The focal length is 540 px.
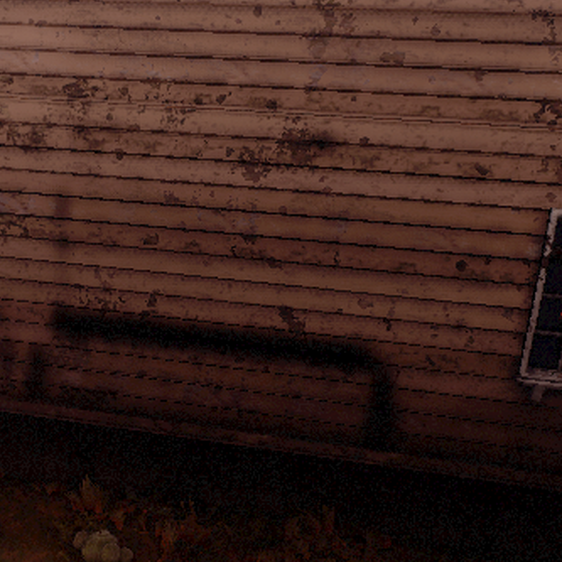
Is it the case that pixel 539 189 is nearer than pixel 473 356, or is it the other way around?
pixel 539 189

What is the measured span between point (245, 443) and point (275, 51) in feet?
11.7

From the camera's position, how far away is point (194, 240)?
4.91 meters

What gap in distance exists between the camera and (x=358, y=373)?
17.0 feet

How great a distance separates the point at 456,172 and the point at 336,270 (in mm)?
1274

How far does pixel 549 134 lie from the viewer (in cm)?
472

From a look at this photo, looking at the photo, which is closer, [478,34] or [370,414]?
[478,34]

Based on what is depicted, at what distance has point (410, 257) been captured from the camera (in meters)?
4.95

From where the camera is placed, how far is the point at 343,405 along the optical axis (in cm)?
525

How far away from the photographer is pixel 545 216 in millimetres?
4881

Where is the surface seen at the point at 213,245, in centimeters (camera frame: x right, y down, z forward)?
(-65, -33, 491)

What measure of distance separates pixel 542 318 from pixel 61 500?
4.95 meters

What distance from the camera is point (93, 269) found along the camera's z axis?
4.97 meters

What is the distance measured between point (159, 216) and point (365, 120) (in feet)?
6.48

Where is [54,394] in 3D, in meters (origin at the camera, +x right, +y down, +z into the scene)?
(-2.32, 1.15, 5.24)

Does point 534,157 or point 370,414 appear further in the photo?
point 370,414

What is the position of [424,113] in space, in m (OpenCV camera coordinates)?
(1.15, -1.39, 4.70)

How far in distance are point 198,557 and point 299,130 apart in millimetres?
3928

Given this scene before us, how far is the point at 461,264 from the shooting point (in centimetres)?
496

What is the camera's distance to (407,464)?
526cm

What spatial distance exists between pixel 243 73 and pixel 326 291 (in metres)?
2.05
